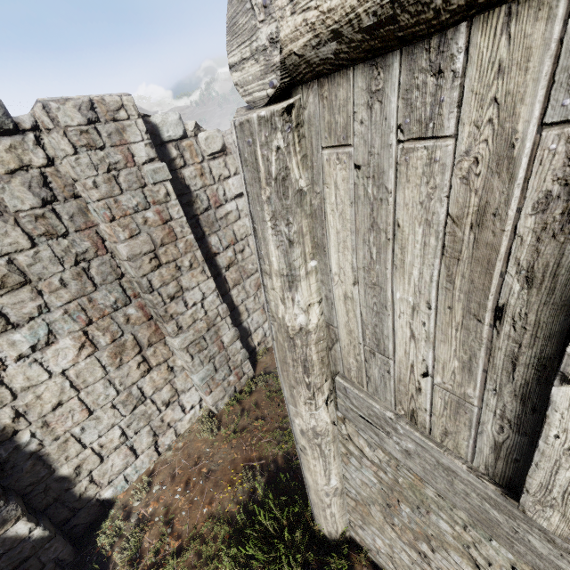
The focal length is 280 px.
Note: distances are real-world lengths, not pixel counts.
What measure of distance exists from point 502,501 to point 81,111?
593cm

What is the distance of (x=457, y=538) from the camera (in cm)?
201

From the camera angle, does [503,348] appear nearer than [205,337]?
Yes

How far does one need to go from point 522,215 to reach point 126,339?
5744 mm

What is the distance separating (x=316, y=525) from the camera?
12.3 feet

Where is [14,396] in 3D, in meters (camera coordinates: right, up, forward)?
(-3.90, -1.61, 4.12)

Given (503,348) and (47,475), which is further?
(47,475)

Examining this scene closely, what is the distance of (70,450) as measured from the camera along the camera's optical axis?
4723 mm

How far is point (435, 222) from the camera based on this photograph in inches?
48.4

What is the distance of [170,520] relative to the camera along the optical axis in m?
4.71

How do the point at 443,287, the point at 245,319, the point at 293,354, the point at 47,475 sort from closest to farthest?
the point at 443,287, the point at 293,354, the point at 47,475, the point at 245,319

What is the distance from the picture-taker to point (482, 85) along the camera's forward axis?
92 cm

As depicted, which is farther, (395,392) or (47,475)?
(47,475)

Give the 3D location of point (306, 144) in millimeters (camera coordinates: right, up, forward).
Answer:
(127, 815, 1656)

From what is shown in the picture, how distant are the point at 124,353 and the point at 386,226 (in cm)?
532

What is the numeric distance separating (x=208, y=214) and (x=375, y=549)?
6108mm

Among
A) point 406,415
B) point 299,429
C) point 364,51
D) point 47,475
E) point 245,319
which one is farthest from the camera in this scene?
point 245,319

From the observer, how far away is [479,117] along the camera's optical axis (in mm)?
960

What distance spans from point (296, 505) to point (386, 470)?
276cm

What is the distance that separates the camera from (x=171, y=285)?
5316 mm

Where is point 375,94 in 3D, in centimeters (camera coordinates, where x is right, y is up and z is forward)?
(38, 81, 121)

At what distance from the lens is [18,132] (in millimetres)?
3834

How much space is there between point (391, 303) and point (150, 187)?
468cm
